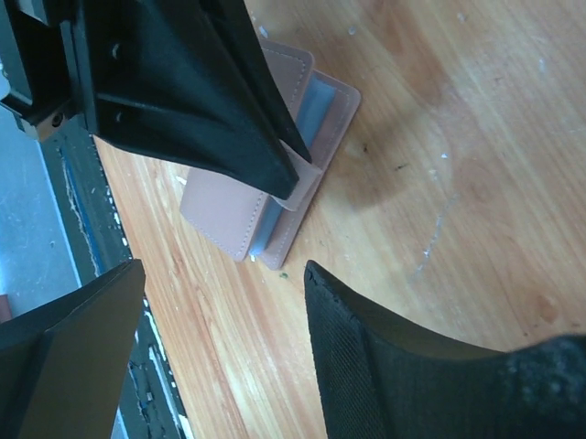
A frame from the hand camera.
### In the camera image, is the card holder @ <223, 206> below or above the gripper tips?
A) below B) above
B

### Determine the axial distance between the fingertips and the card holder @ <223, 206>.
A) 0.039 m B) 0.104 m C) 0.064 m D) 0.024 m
C

